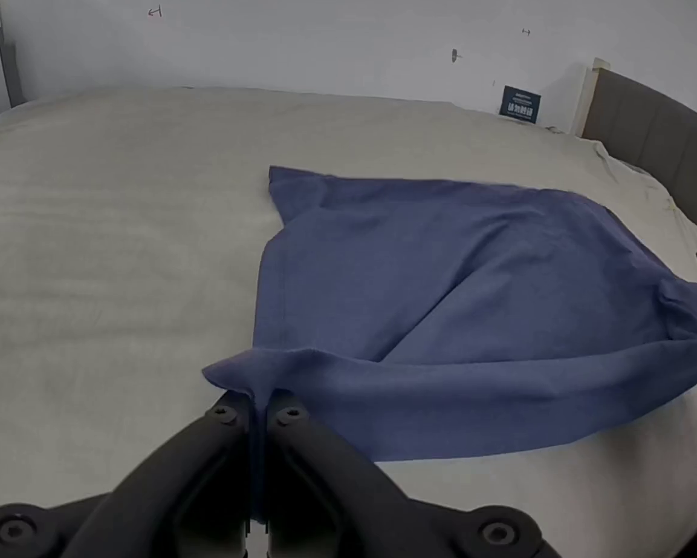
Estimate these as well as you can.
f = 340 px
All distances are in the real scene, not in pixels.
distance from the point at <459, 54> to the point at <493, 69> is roughly 14.7cm
The real-world distance between the point at <133, 69> and the point at <48, 34> is approximately 39.6cm.
Between the point at <133, 69> and the point at <493, 69>, the one lying at greater depth is the point at <493, 69>.
The 3D distance between the point at <332, 447> and the point at <139, 26> comes to 123.5cm.
The camera is separated from the point at <459, 54> by 95.4cm.
